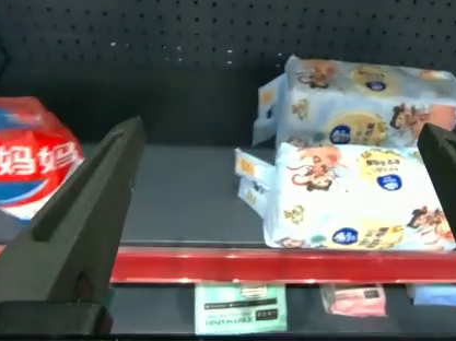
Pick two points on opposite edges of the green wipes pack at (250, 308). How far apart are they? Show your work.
True size ≈ 16.2 cm
Endpoints: (195, 308), (285, 308)
Size in the image = 285 − 195 = 90 px
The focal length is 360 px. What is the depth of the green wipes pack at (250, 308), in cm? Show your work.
Distance = focal length × true size / size in the image = 360 × 16.2 / 90 = 64.8 cm
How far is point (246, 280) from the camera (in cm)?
37.5
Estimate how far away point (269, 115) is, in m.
0.410
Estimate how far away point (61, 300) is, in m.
0.073
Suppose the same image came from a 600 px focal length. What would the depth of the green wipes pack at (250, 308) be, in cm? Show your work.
Distance = focal length × true size / size in the image = 600 × 16.2 / 90 = 108.0 cm
